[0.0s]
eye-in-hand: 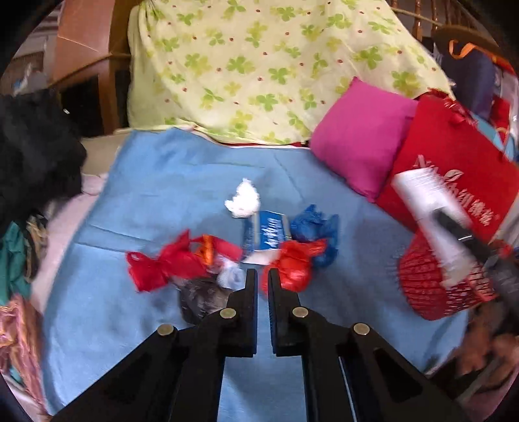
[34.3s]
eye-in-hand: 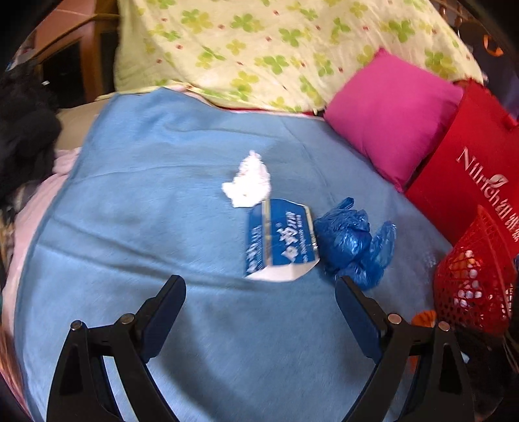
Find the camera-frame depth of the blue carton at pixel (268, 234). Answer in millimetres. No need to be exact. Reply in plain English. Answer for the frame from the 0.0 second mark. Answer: 308 millimeters from the camera.
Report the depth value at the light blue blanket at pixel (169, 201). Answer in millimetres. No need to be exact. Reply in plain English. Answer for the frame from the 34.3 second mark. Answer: 260 millimeters, roughly.
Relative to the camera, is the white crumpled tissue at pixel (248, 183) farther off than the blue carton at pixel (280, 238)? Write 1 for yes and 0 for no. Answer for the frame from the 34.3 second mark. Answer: 1
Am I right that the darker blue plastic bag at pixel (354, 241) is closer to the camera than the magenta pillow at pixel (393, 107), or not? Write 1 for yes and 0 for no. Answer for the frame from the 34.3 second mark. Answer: 1
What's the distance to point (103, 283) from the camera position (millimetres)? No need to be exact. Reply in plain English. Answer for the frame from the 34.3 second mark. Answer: It's roughly 170 millimeters from the lens.
